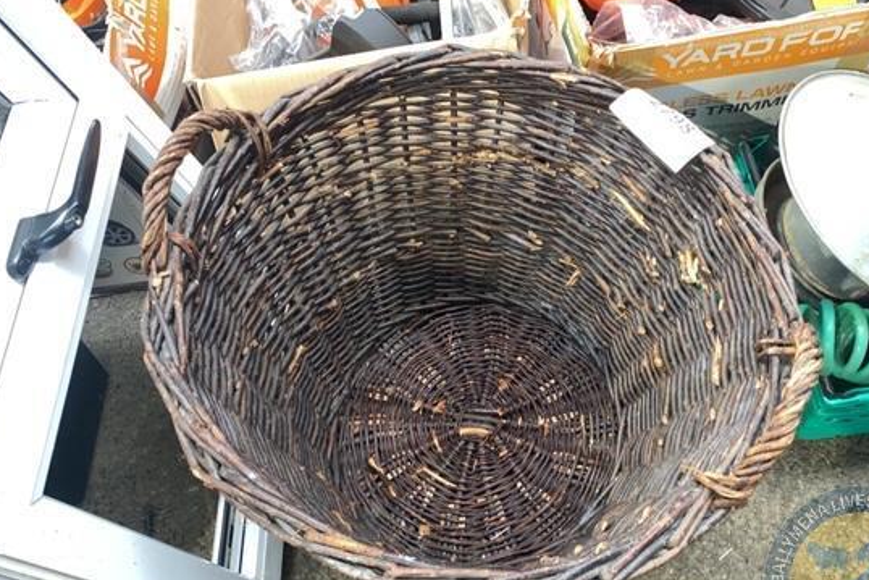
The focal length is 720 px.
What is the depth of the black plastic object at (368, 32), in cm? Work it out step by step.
Endpoints: (325, 53), (409, 39)
Real size ≈ 9.0 cm
Apparent size = √((409 - 325)² + (53 - 39)²) = 85 px
Depth = focal length × real size / apparent size = 720 × 9.0 / 85 = 76.2 cm
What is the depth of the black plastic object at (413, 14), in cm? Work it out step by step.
Endpoints: (382, 10), (438, 4)
Real size ≈ 6.5 cm
Apparent size = √((438 - 382)² + (10 - 4)²) = 56 px
Depth = focal length × real size / apparent size = 720 × 6.5 / 56 = 83.6 cm
